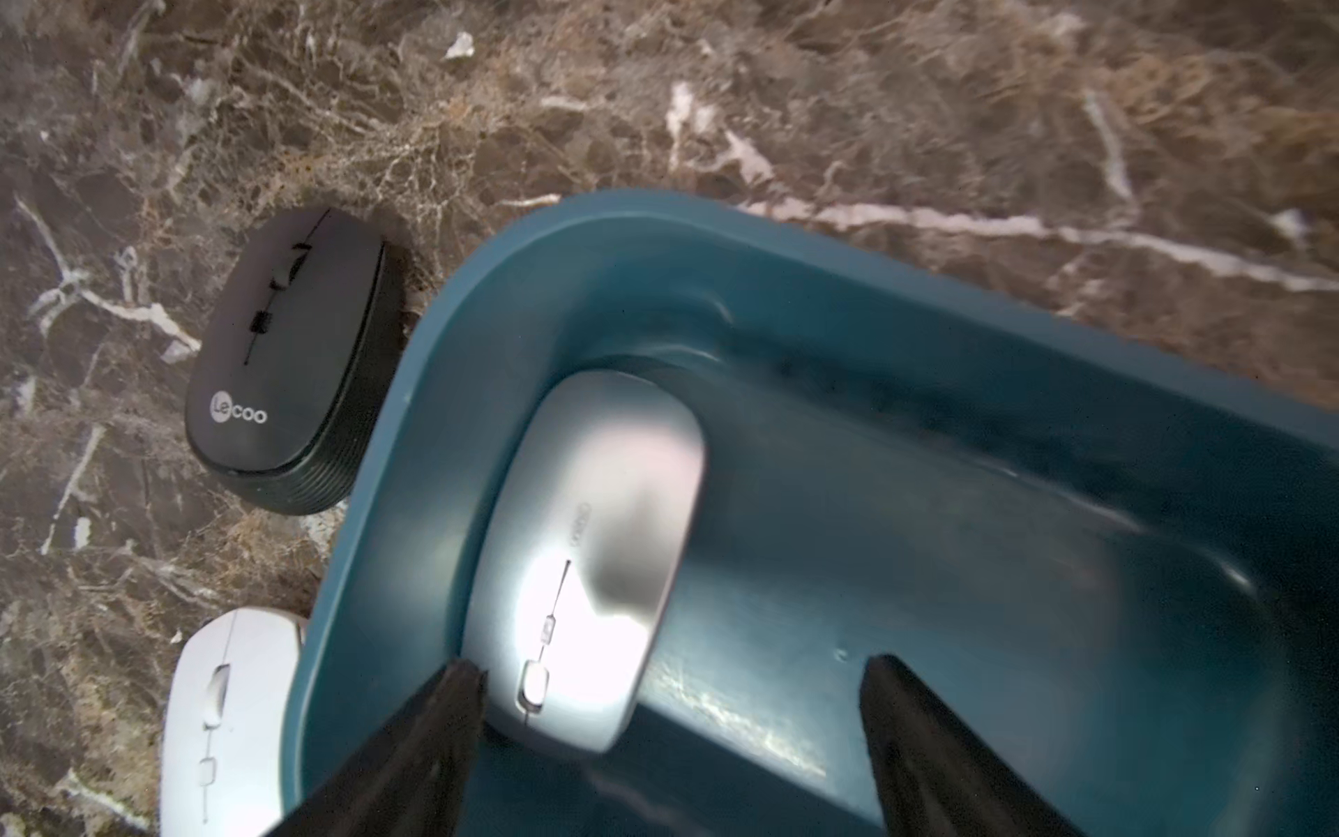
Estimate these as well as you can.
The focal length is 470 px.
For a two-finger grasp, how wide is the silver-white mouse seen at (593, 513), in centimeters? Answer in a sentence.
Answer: A grasp on the silver-white mouse seen at (593, 513) requires a jaw opening of about 5.6 cm.
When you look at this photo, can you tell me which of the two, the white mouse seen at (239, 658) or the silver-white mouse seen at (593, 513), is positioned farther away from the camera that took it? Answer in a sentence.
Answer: Checking the white mouse seen at (239, 658) against the silver-white mouse seen at (593, 513), the farther from the camera turns out to be the white mouse.
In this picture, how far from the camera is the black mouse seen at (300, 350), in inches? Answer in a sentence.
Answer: The camera sees the black mouse seen at (300, 350) at a depth of 5.8 in.
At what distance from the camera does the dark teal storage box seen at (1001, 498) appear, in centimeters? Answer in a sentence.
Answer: In this image, the depth of the dark teal storage box seen at (1001, 498) is roughly 13.9 cm.
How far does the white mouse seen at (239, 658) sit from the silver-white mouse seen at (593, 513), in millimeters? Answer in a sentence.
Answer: The Euclidean distance from the silver-white mouse seen at (593, 513) to the white mouse seen at (239, 658) measures 132 mm.
